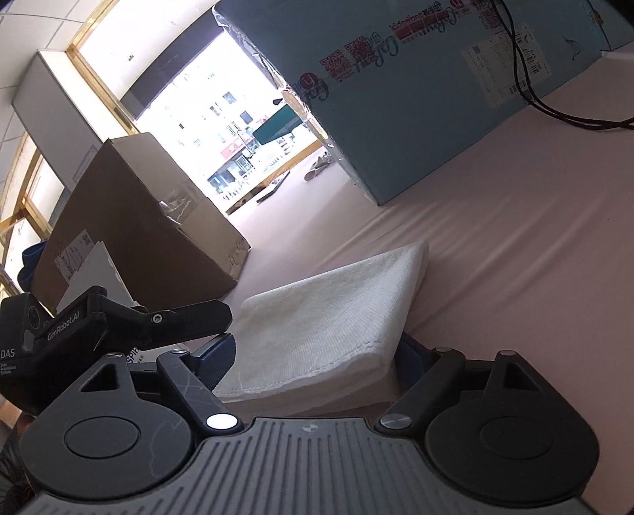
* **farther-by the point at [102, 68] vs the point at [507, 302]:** 1832 mm.
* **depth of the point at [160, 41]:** 2306 mm.
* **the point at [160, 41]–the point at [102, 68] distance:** 765 mm.
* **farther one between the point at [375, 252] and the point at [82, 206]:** The point at [82, 206].
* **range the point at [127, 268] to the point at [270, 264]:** 228 mm.
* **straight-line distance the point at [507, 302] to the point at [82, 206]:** 508 mm.
